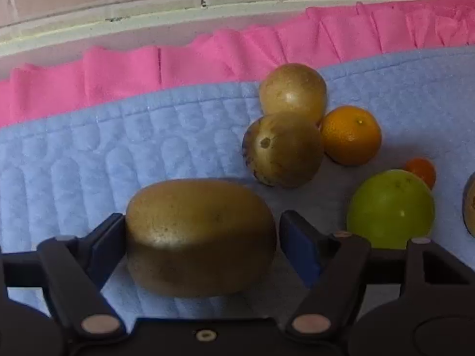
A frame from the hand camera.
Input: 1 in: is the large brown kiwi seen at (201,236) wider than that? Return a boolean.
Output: true
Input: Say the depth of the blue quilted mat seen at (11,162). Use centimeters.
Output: roughly 18.8 cm
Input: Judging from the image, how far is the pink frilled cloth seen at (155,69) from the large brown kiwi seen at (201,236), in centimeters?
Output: roughly 13.5 cm
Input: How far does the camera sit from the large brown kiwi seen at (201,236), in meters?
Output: roughly 0.128 m
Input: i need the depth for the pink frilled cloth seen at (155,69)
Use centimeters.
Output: roughly 23.3 cm
